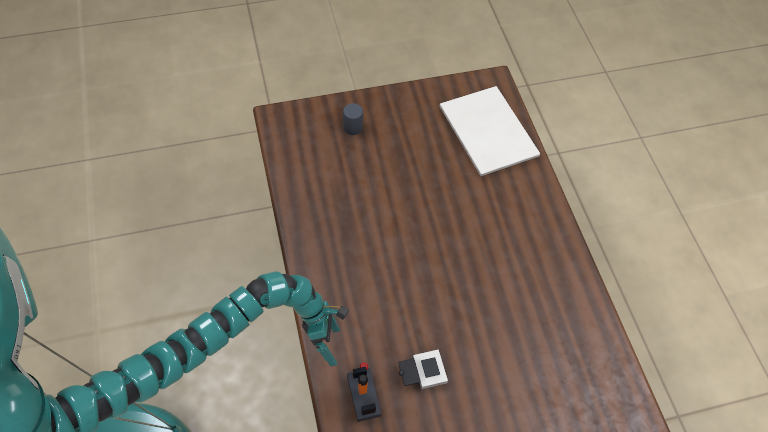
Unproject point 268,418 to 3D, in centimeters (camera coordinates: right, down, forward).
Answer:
(-45.9, 80.4, 285.1)

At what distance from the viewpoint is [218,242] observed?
3244mm

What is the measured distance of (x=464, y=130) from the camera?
260.0cm

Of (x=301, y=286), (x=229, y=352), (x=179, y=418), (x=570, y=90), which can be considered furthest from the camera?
(x=570, y=90)

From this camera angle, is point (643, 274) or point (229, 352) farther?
point (643, 274)

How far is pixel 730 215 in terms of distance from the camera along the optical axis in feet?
11.29

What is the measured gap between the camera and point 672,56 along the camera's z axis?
155.89 inches

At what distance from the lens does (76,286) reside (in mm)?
3104

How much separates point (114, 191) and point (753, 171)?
3113mm

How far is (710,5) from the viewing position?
4182 mm

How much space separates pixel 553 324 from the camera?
224.6 cm

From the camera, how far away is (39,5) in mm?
3946

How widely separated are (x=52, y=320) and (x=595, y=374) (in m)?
2.21

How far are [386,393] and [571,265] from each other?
74.8 cm

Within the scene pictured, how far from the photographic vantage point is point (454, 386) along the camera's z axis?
2.13 metres

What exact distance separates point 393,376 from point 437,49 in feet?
7.42

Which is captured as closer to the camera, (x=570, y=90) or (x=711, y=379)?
(x=711, y=379)

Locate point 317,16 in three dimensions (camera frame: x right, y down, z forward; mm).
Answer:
(-370, -1110, 3997)

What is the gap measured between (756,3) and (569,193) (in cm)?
187.2

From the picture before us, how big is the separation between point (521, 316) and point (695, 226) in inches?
61.85

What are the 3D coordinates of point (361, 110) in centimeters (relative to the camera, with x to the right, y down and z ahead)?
(-7.9, -37.1, 252.8)

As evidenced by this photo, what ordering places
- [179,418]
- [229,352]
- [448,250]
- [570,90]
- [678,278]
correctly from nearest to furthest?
[448,250]
[179,418]
[229,352]
[678,278]
[570,90]

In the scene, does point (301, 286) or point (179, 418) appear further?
point (179, 418)
